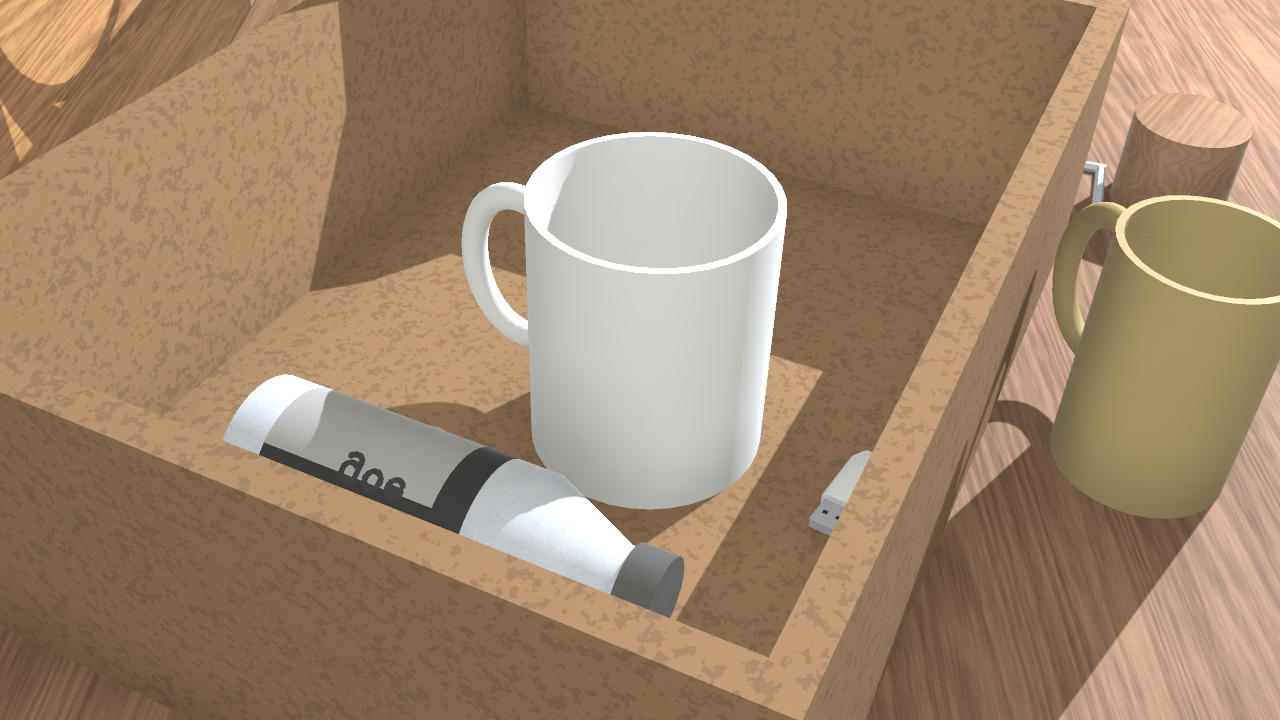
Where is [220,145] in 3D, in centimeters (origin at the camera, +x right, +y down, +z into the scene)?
(-15.7, -8.1, 48.3)

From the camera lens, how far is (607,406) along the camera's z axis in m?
0.44

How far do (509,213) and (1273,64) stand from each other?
48.1cm

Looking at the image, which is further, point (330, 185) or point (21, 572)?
point (330, 185)

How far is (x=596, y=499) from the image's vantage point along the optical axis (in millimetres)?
471

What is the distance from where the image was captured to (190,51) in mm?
1354

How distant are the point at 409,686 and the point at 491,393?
0.664 feet

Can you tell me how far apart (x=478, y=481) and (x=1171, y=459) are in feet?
0.81

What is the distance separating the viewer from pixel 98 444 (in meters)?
0.33

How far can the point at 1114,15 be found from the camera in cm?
53.3

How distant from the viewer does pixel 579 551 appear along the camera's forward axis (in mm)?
395

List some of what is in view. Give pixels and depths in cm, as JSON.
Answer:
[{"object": "mug", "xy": [1165, 350], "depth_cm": 43.3}]

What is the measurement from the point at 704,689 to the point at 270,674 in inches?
5.72

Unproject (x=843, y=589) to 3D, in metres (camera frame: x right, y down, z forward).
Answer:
(0.046, 0.052, 0.289)

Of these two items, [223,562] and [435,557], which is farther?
[223,562]

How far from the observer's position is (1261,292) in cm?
46.3

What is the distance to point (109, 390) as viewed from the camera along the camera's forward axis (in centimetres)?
46.9

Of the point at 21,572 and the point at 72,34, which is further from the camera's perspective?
the point at 72,34
